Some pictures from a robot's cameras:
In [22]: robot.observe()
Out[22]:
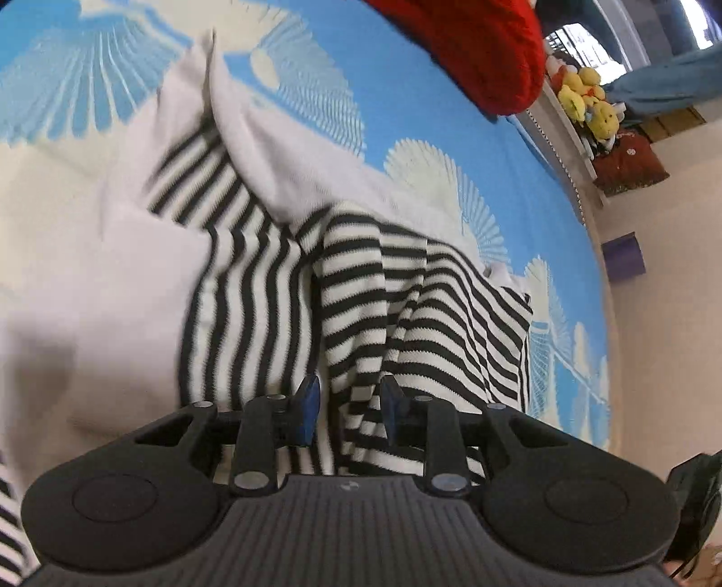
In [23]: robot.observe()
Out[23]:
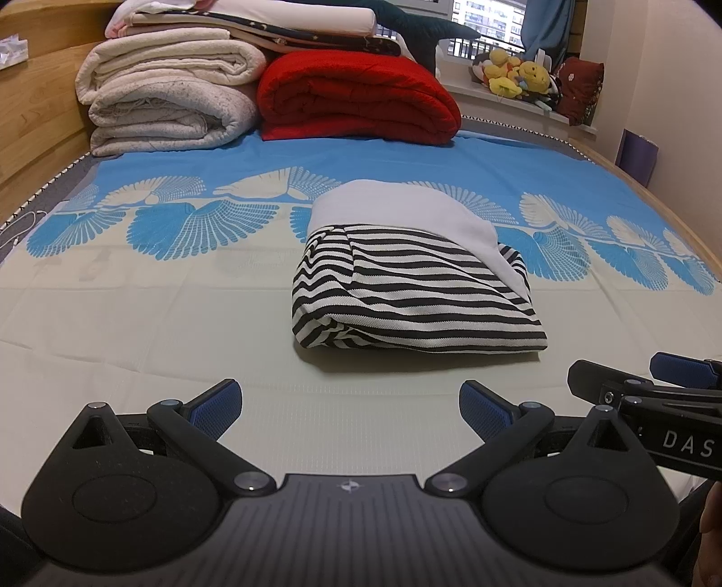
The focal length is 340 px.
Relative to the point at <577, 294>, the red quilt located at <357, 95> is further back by 31.4 cm.
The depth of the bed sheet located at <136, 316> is 33.9 cm.
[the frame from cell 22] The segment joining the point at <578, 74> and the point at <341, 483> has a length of 156.4 cm.
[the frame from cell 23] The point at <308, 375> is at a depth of 31.0 cm.
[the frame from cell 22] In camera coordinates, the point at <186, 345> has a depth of 14.1 cm.
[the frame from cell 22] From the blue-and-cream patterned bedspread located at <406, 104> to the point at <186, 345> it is 37.1 cm.
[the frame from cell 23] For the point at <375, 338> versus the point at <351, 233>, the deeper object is the point at <351, 233>.
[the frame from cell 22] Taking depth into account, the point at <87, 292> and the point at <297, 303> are 11.2 cm apart.
